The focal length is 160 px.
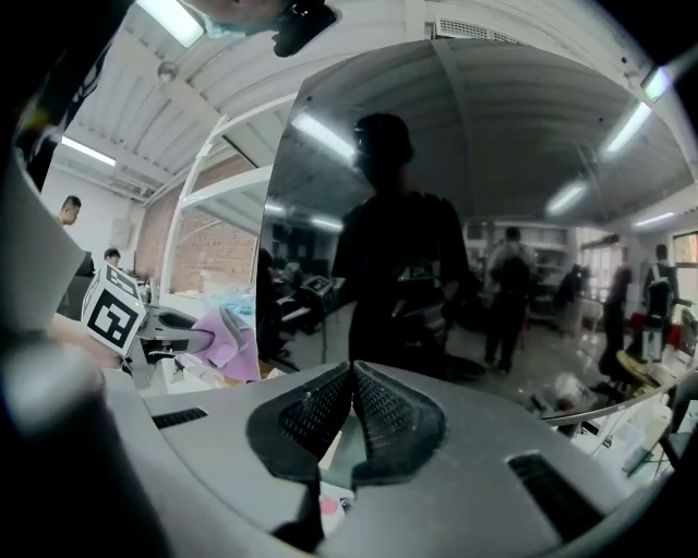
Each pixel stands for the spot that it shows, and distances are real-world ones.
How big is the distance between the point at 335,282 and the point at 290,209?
5.81 inches

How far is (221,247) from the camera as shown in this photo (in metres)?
1.259

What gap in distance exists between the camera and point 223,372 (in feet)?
0.727

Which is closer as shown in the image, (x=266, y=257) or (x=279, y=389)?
(x=279, y=389)

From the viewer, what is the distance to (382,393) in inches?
3.04

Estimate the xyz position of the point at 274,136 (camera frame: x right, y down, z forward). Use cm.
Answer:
(-40.4, -74.9, 63.8)

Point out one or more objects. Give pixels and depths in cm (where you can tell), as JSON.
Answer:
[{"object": "cloth", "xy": [224, 343], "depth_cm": 21.1}, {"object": "TV screen", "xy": [491, 154]}]

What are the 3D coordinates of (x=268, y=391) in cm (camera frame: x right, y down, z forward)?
(-3.8, 5.0, 6.2)

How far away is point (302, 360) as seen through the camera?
22.8cm

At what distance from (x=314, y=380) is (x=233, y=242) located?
1.559 metres

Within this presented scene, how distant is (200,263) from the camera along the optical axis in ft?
4.445

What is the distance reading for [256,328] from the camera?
0.271 meters

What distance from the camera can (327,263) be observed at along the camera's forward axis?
213 millimetres

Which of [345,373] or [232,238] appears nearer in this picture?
[345,373]

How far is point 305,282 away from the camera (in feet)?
0.748

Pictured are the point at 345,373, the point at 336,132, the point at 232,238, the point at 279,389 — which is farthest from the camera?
the point at 232,238

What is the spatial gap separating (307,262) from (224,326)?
167 millimetres

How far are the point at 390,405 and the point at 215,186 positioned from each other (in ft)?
2.516
